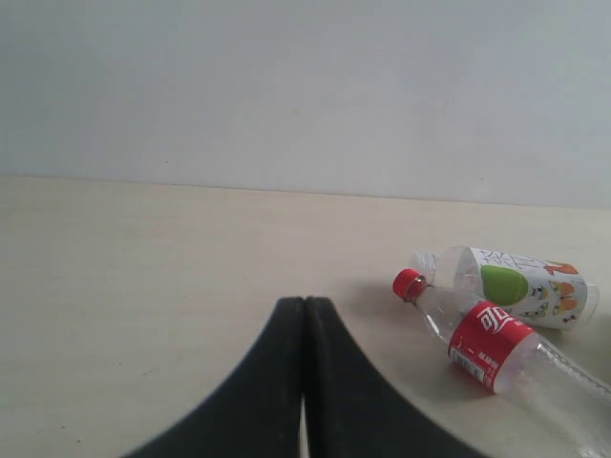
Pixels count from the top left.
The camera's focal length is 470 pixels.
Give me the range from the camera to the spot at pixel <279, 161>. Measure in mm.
Looks like 684 mm.
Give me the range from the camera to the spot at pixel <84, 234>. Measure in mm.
Looks like 520 mm.
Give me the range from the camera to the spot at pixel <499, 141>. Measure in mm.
Looks like 730 mm.
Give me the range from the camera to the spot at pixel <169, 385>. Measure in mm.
Looks like 348 mm.
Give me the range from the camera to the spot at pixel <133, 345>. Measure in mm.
Looks like 379 mm.
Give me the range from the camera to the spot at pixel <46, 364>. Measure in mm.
Looks like 350 mm.
